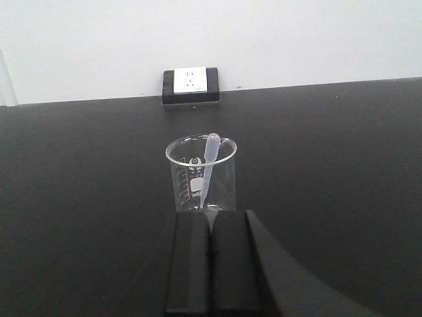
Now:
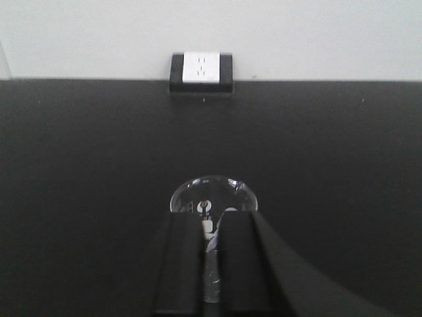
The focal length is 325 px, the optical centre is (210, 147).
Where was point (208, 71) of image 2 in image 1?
[197, 83]
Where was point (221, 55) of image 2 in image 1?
[208, 68]
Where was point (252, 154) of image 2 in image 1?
[238, 141]
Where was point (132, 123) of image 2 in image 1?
[130, 127]
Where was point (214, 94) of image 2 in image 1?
[203, 102]
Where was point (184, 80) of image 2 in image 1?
[175, 93]
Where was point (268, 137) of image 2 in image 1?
[253, 129]
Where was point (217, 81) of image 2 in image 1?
[205, 91]
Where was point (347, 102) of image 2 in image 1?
[323, 99]
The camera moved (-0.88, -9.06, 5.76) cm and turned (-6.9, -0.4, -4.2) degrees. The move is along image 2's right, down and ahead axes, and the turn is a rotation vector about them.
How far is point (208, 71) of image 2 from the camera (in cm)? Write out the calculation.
Match in image 1: (197, 83)
Lens distortion: small
Corrected for the turn = (197, 83) rotated by (6.9, 0.4, 4.2) degrees = (205, 40)
Shift in y = 40 − 71 = -31 px
Pixels from centre = 40 − 147 = -107 px
Depth = (focal length × move down − pixels from centre × move ahead) ÷ shift = (325 × (-9.06) − (-107) × 5.76) ÷ (-31) = (-2944.5 − (-616.32)) ÷ (-31) = -2328.18 ÷ (-31) = 75.1 cm
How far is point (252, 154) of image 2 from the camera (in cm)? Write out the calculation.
Match in image 1: (238, 141)
Lens distortion: small
Corrected for the turn = (238, 141) rotated by (6.9, 0.4, 4.2) degrees = (242, 104)
Shift in y = 104 − 154 = -50 px
Pixels from centre = 104 − 147 = -43 px
Depth = (focal length × move down − pixels from centre × move ahead) ÷ shift = (325 × (-9.06) − (-43) × 5.76) ÷ (-50) = (-2944.5 − (-247.68)) ÷ (-50) = -2696.82 ÷ (-50) = 53.9 cm
